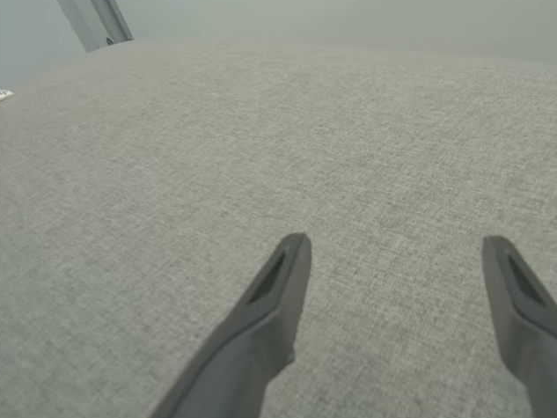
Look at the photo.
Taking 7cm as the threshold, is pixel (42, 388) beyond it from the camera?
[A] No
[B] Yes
[B] Yes
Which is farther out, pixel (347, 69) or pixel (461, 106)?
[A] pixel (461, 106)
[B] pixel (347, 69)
[B] pixel (347, 69)
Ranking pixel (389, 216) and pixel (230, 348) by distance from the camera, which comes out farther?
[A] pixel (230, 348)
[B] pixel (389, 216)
[B] pixel (389, 216)
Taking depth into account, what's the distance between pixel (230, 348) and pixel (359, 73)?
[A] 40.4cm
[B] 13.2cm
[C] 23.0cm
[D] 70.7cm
[C] 23.0cm
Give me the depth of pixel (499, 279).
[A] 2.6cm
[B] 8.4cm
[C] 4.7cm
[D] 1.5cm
[B] 8.4cm
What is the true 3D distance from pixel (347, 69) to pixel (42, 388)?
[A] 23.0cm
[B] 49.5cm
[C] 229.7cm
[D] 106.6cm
[A] 23.0cm
